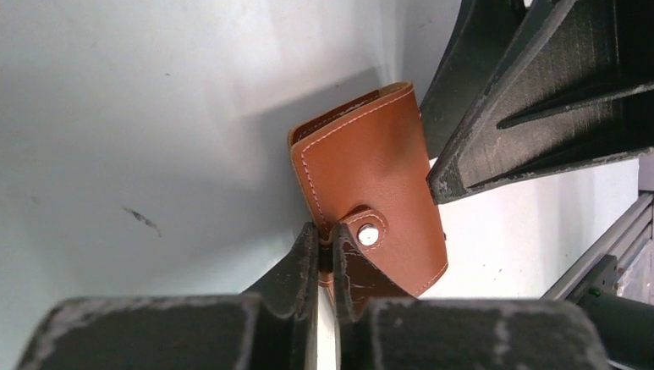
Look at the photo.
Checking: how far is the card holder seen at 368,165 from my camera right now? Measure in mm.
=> Approximately 152 mm.
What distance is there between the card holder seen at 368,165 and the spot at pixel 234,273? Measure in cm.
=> Around 6.8 cm, point to point.
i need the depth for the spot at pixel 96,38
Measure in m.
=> About 0.108 m from the camera.
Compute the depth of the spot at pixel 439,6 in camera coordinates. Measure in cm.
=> It's 20.5 cm away.
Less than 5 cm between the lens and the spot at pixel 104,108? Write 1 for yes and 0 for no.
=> 0
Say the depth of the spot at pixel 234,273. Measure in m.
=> I'd estimate 0.139 m.
